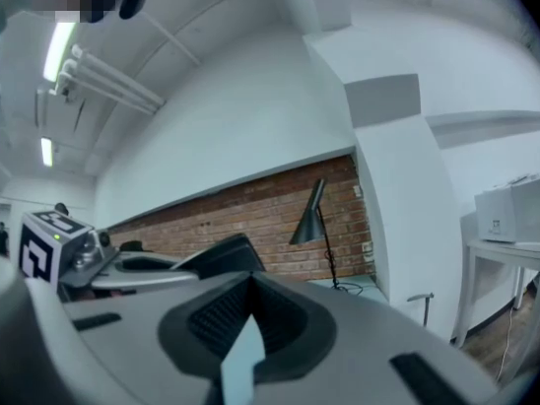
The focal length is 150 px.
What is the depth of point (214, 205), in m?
1.079
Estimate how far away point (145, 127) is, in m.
1.552
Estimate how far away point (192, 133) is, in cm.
108.2
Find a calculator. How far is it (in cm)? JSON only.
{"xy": [222, 255], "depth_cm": 15.2}
